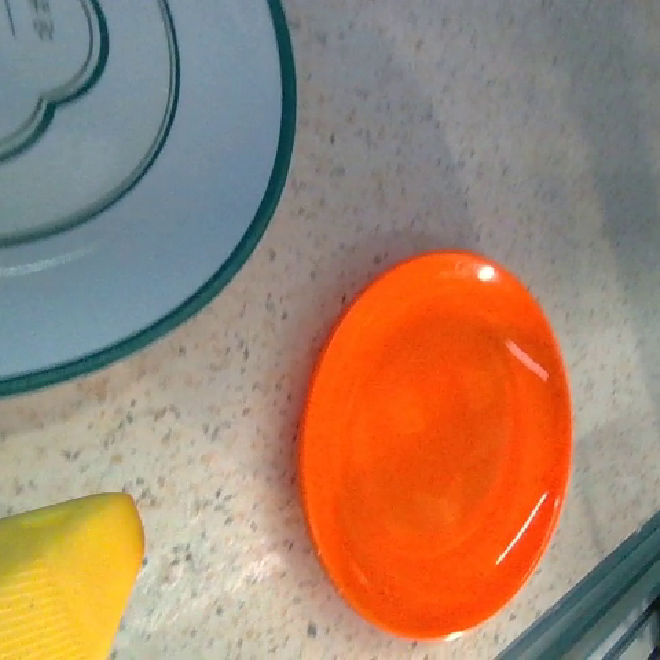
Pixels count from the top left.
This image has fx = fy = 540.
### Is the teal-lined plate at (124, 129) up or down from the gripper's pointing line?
up

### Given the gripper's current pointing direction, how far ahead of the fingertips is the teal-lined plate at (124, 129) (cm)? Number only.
9.0

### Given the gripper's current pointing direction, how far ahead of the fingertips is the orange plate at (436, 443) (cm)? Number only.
11.1

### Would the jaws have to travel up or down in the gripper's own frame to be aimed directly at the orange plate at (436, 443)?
down

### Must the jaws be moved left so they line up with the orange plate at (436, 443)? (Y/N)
N

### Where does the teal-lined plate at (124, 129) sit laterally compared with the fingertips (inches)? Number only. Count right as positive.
-3.1

